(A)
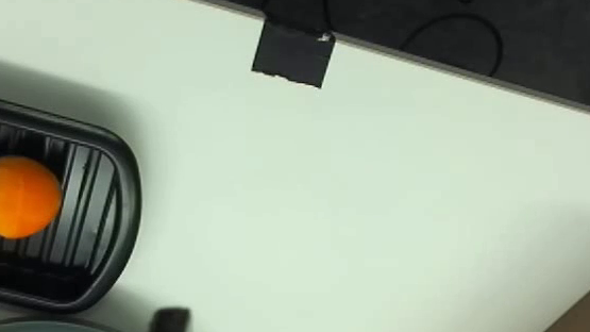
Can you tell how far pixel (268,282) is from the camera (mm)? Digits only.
617
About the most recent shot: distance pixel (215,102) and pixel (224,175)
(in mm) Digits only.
56
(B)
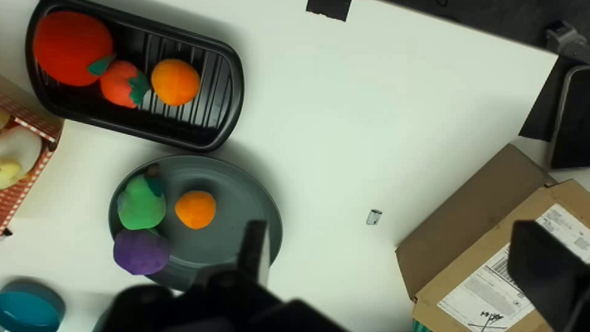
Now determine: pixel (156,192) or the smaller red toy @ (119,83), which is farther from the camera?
pixel (156,192)
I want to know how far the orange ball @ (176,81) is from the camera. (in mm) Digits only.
548
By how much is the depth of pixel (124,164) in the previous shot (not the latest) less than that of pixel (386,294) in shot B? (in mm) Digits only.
258
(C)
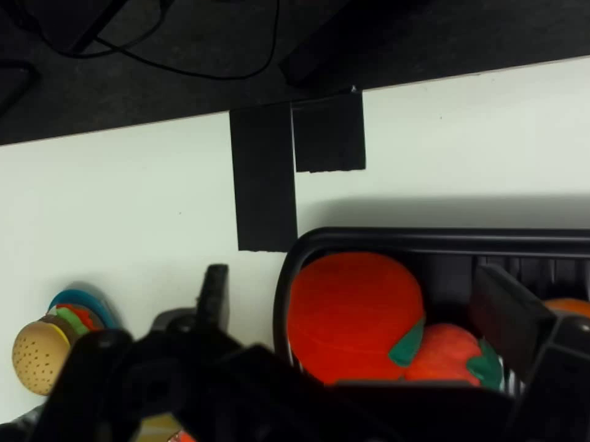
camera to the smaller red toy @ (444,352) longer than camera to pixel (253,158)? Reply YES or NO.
NO
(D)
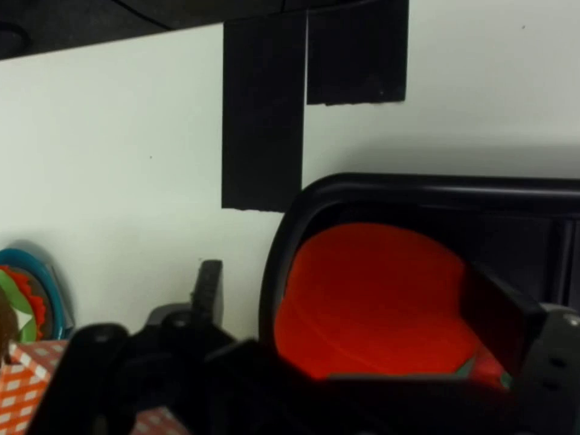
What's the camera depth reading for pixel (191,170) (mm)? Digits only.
265
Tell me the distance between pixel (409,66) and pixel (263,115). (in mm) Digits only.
78
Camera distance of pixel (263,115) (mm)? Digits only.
244
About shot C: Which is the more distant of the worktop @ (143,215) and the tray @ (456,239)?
worktop
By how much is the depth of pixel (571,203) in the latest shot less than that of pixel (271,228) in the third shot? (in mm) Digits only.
172
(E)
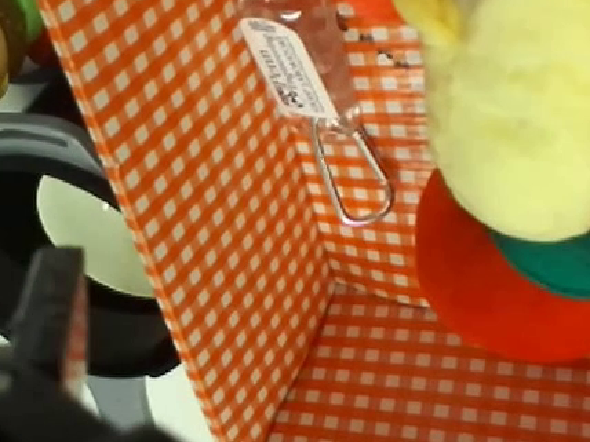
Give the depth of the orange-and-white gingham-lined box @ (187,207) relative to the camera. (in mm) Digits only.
361
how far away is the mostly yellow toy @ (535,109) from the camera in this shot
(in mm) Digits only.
237
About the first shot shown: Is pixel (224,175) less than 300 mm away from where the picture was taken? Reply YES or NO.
NO
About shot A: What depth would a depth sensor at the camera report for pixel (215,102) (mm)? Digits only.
546
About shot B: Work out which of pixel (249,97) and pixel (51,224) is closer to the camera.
pixel (249,97)
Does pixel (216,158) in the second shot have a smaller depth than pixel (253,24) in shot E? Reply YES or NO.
NO
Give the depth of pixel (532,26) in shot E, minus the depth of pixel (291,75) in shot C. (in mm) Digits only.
-804
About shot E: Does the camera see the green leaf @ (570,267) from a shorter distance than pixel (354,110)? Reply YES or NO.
YES
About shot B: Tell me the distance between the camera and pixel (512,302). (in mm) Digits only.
617
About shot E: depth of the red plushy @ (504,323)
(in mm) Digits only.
345
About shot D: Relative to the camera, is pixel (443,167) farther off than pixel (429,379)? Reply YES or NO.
YES
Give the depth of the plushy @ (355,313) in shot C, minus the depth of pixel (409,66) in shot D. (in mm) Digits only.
45
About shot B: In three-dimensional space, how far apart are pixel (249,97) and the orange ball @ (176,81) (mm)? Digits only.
98
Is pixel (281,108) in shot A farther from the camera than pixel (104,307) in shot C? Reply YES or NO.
YES
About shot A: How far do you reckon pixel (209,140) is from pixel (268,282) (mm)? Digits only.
132
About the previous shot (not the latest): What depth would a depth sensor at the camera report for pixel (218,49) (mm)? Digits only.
249
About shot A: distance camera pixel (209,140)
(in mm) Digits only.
558
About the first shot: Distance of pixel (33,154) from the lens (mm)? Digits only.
538
